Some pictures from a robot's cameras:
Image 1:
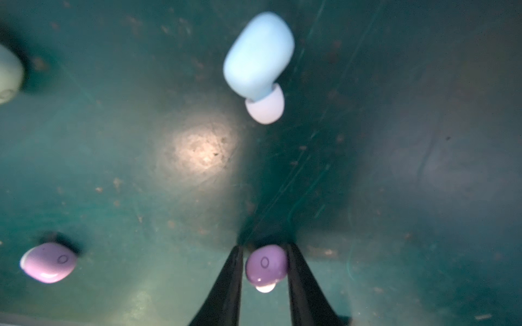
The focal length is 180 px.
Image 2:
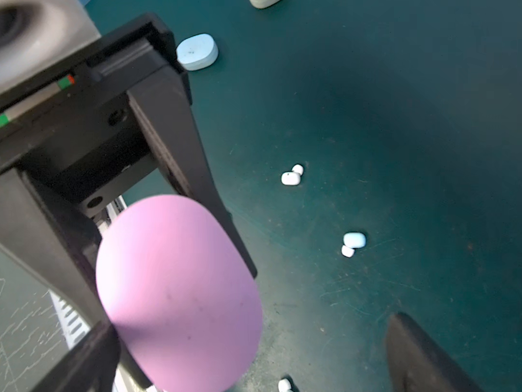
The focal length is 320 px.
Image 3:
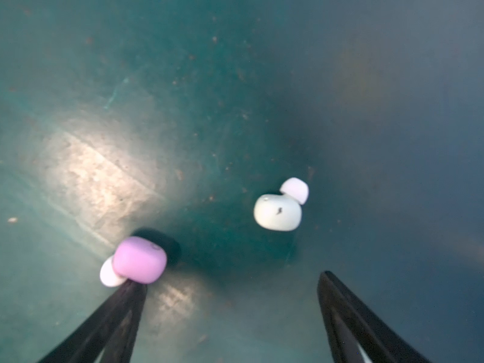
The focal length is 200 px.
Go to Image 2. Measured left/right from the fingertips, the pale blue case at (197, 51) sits 7.0 cm left.
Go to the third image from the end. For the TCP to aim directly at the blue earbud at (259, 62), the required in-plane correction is 0.6 cm left and 8.6 cm up.
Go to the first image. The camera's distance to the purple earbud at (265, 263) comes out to 8.4 cm.
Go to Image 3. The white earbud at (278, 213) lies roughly 3.8 cm from the fingertips.
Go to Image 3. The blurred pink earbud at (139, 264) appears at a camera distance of 8.5 cm.
